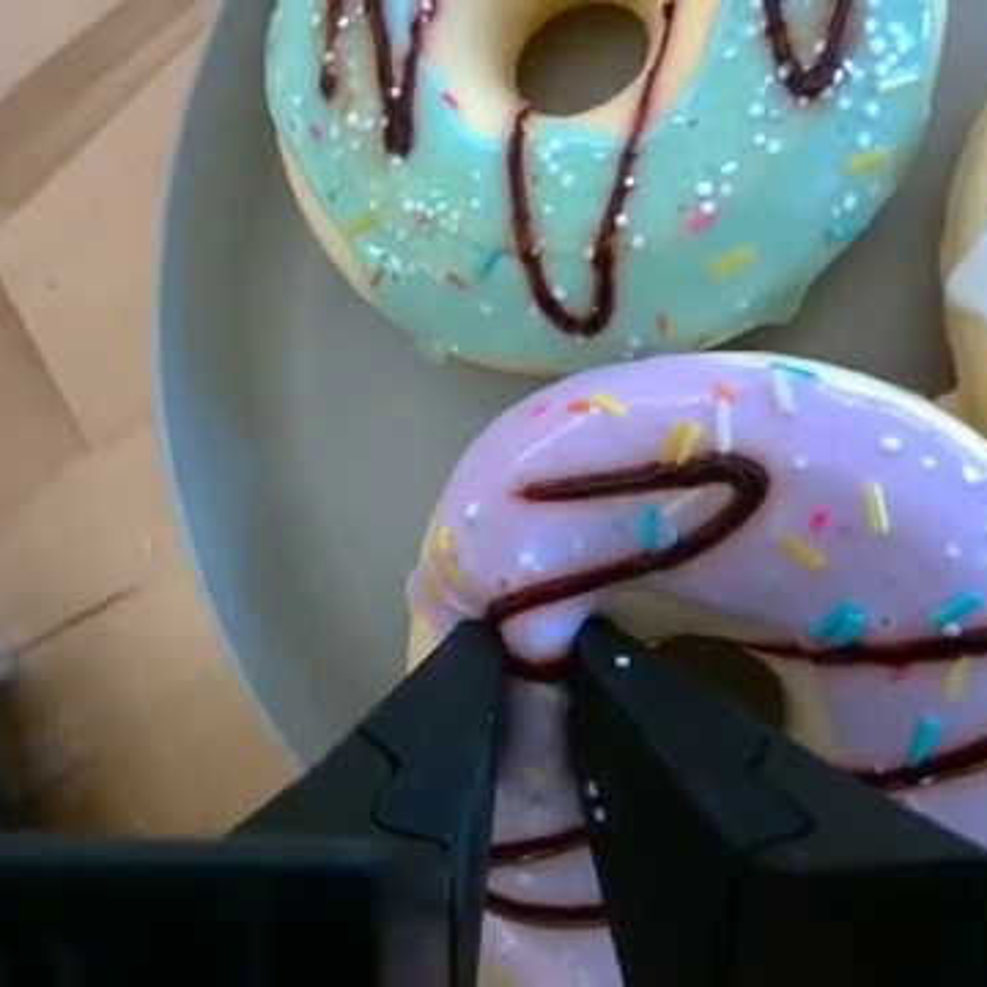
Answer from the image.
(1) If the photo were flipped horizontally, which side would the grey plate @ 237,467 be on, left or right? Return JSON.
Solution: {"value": "right"}
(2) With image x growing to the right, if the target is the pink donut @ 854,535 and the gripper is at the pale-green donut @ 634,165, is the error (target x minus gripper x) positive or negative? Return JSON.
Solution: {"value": "positive"}
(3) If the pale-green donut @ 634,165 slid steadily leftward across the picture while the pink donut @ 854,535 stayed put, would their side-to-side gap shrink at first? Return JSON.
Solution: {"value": "no"}
